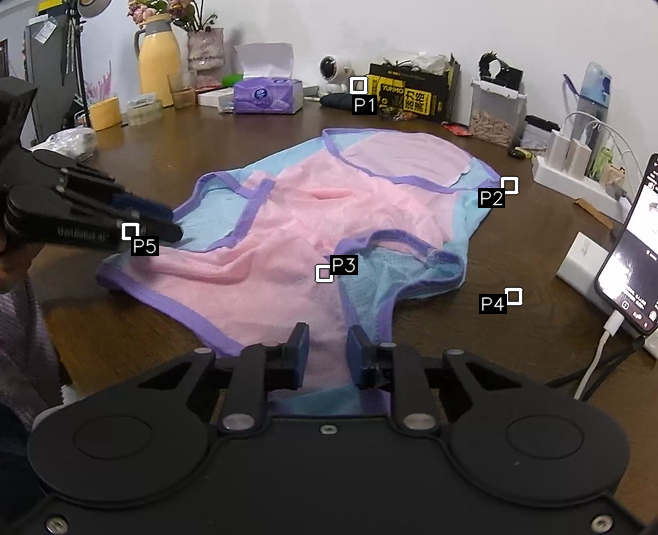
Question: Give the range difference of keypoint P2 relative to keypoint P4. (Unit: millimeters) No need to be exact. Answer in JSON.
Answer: {"value_mm": 164}

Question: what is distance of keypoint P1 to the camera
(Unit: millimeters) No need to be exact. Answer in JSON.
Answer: {"value_mm": 701}

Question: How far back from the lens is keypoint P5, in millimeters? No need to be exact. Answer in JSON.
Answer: {"value_mm": 164}

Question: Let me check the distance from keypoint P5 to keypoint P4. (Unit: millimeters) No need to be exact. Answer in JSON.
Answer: {"value_mm": 269}

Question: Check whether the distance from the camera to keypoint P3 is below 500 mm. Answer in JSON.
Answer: {"value": true}

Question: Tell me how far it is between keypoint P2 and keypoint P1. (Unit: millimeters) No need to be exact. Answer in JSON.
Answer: {"value_mm": 509}

